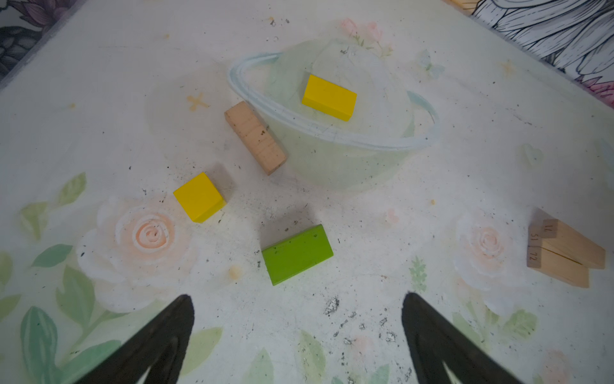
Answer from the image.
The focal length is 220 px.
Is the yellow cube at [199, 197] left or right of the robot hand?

Left.

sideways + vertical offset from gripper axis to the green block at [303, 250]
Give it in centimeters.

Right: 0.6 cm, down: 4.8 cm.

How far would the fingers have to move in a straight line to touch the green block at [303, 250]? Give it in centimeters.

10.1 cm.

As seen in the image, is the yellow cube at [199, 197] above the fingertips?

Yes.

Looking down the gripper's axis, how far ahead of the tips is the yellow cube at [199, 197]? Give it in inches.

4.0 in.

